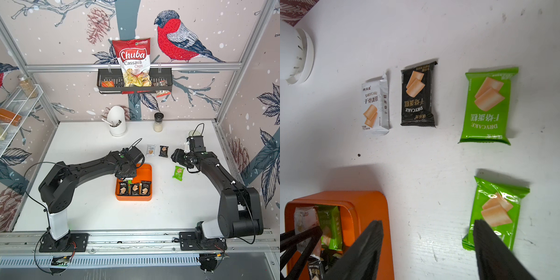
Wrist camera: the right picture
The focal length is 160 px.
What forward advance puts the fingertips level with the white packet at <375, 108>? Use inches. 6.8 in
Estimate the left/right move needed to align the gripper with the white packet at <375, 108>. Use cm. left 8.0 cm
